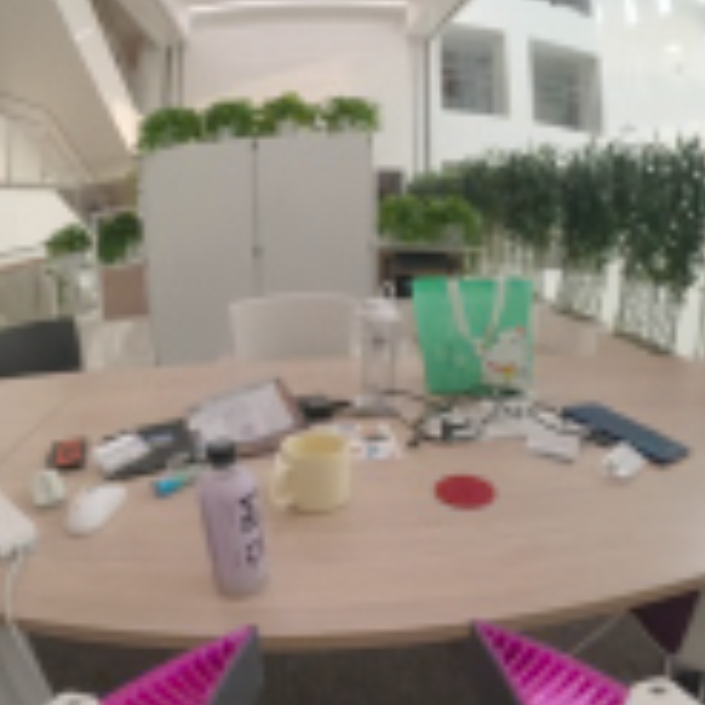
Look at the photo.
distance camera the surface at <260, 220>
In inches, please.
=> 122.2
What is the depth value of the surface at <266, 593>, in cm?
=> 48.8
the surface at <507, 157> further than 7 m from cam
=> no
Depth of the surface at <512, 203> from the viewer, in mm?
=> 4497
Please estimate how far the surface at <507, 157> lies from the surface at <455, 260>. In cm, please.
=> 171.7
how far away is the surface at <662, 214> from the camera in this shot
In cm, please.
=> 274.8
